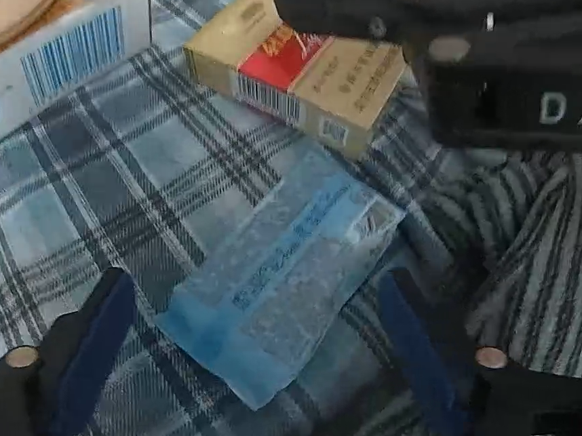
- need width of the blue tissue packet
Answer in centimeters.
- 4cm
